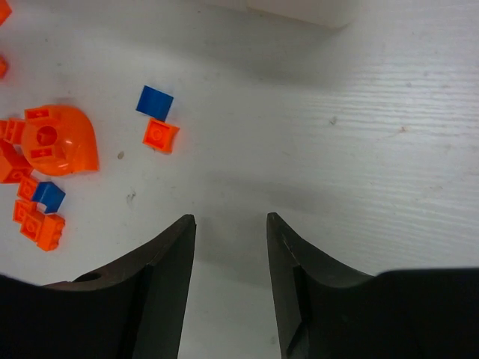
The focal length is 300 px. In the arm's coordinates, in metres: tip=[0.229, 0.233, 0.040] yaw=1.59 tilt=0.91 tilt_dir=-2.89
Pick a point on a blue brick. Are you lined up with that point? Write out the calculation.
Blue brick: pixel (155, 102)
Going straight down, the gripper lands at: (241, 215)
Offset right in the picture: about -0.048 m
Offset up in the picture: about 0.066 m
Picture right, in the arm's axes = (cos(yaw), sin(yaw)) = (cos(1.59), sin(1.59)) = (-0.019, 1.000)
Picture up, in the arm's axes = (-sin(yaw), cos(yaw)) = (-1.000, -0.019)
Move = offset right * picture right + offset up * picture up = -0.048 * (-0.019, 1.000) + 0.066 * (-1.000, -0.019) = (-0.065, -0.049) m
Target = tip + move = (0.229, 0.233) + (-0.065, -0.049) = (0.164, 0.184) m
Length of the move = sqrt((-0.065)^2 + (-0.049)^2) = 0.081 m
Lined up (within 0.02 m)? 0.081 >= 0.02, so no
